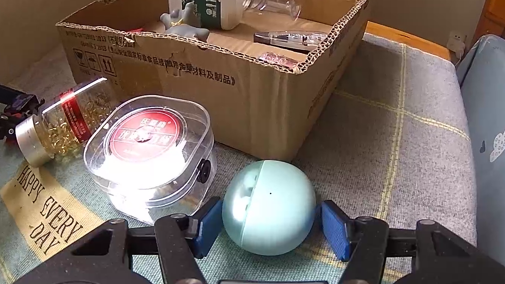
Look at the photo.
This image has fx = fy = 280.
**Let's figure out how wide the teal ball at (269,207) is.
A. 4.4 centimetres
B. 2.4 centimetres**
A

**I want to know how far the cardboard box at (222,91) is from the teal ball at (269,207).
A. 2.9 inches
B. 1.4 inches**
A

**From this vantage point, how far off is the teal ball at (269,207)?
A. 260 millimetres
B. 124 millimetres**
B

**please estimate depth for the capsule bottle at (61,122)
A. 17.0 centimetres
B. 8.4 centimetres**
A

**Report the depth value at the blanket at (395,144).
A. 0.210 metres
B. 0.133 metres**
A

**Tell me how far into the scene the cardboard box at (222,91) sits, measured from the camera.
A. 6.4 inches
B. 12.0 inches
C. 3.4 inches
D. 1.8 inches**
A

